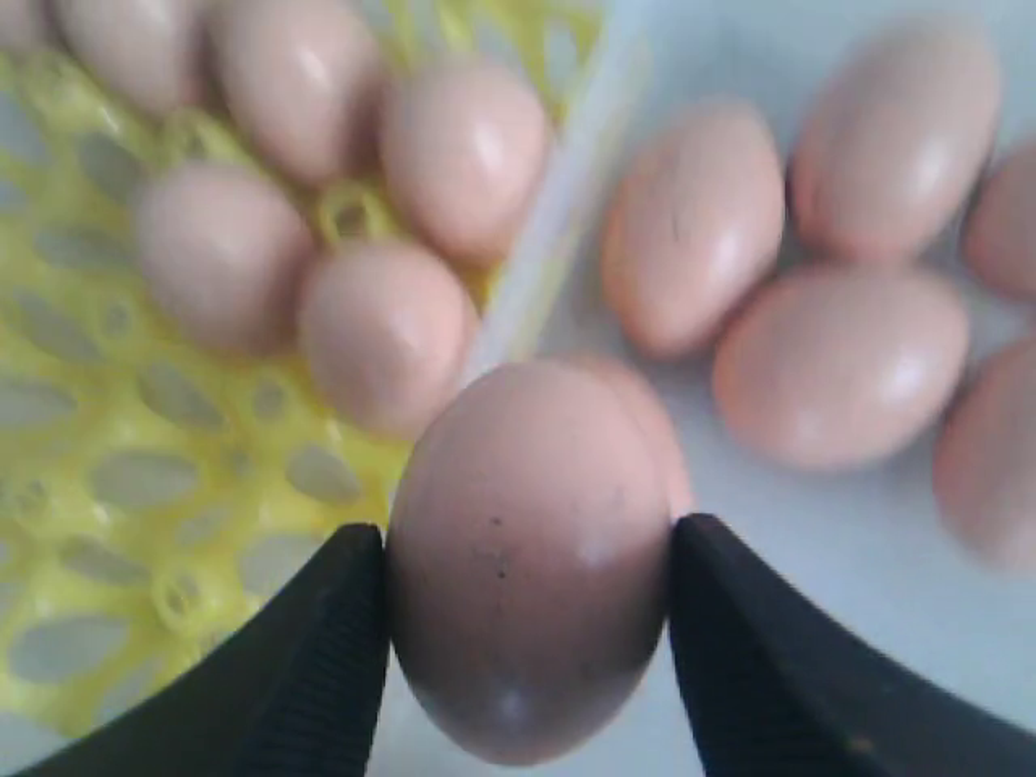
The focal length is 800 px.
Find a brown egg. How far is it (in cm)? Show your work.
Pixel: (530, 525)
Edge pixels: (389, 563), (666, 563)
Span in pixels = 666 - 389 = 277 px
Real span ≈ 3.9 cm
Depth = focal length · real span / span in pixels = 800 · 3.9 / 277 = 11.3 cm
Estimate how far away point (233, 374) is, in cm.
20.3
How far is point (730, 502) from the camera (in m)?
0.218
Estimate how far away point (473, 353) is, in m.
0.183
